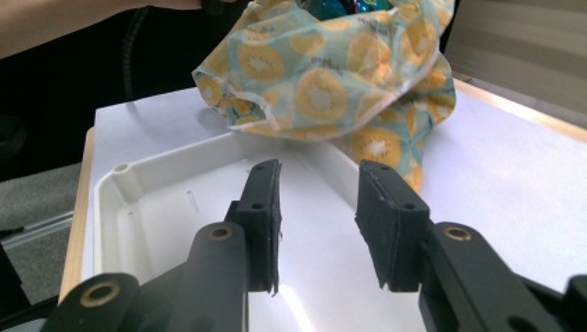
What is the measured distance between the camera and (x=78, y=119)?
1202 mm

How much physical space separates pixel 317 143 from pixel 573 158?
272mm

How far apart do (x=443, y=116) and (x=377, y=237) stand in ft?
0.901

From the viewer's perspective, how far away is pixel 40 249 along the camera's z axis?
1111 millimetres

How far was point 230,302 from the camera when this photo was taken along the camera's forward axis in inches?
2.00

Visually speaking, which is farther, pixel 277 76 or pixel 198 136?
pixel 198 136

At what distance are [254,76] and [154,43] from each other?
881mm

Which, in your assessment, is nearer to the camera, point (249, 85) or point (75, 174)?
point (249, 85)

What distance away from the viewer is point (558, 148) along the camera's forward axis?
329mm

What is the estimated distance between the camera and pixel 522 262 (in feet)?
0.732

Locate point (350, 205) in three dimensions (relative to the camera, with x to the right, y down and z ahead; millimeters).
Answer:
(52, 36, 270)

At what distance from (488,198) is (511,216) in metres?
0.025

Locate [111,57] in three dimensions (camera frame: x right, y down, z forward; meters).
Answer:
(-0.664, -0.394, 1.091)

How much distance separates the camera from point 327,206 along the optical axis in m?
0.271

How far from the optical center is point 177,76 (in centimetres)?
106.6

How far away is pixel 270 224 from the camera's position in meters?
0.076

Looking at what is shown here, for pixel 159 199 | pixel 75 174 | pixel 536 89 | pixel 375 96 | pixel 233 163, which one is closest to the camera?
pixel 375 96

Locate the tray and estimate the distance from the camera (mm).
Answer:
(208, 166), 315 mm
